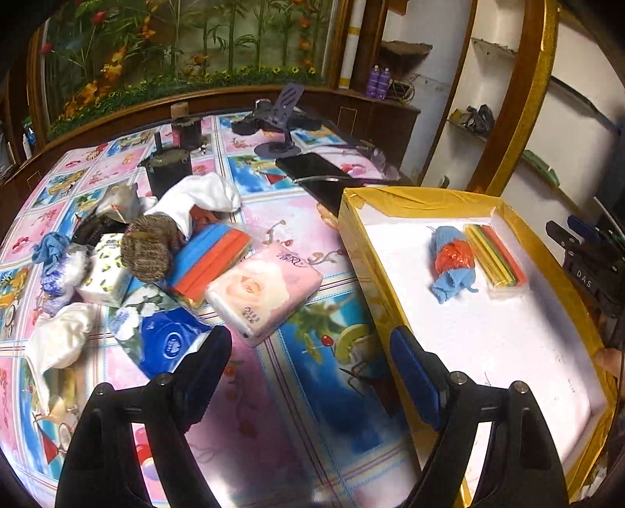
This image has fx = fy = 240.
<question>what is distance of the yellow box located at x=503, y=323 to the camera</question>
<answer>163 mm or so.</answer>
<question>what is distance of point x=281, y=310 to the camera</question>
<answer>164 mm or so.</answer>
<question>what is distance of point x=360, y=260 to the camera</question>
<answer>174 mm or so.</answer>
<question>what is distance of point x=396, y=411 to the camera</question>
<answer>141 mm or so.</answer>
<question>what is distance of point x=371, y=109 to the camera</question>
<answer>1204 mm or so.</answer>
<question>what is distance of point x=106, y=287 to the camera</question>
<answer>147 mm or so.</answer>
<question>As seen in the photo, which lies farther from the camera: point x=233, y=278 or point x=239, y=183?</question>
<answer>I think point x=239, y=183.</answer>
